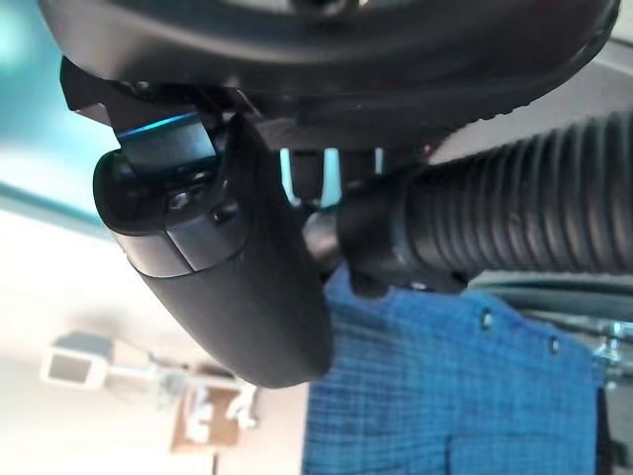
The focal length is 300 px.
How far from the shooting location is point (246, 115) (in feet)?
0.21

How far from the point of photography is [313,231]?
9.3 centimetres

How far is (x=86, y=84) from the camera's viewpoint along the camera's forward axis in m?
0.06

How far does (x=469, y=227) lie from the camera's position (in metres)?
0.06

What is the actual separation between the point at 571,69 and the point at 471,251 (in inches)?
1.53

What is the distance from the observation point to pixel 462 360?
9.62 inches

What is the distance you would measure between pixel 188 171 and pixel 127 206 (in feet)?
0.05

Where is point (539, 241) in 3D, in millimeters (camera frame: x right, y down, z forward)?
(42, -1, 56)

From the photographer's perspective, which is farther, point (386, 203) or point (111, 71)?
point (386, 203)

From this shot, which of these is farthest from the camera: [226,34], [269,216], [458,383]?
[458,383]

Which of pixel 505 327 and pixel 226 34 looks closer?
pixel 226 34

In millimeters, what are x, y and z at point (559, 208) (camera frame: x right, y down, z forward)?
(43, -7, 53)

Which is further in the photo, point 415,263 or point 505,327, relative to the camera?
point 505,327

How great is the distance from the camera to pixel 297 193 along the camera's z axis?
0.12 m

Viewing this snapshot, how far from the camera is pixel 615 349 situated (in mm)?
299

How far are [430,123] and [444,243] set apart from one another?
0.087ft

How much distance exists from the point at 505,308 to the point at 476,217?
242 millimetres

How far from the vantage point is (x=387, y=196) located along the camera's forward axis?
0.249 feet

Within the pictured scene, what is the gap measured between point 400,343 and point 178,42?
211mm

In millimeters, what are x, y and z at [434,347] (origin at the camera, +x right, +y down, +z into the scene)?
(92, 78, 230)

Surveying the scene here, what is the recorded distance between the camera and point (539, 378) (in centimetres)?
29.8

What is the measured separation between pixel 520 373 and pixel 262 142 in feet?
1.08

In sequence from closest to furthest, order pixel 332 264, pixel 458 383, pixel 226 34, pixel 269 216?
1. pixel 226 34
2. pixel 269 216
3. pixel 332 264
4. pixel 458 383
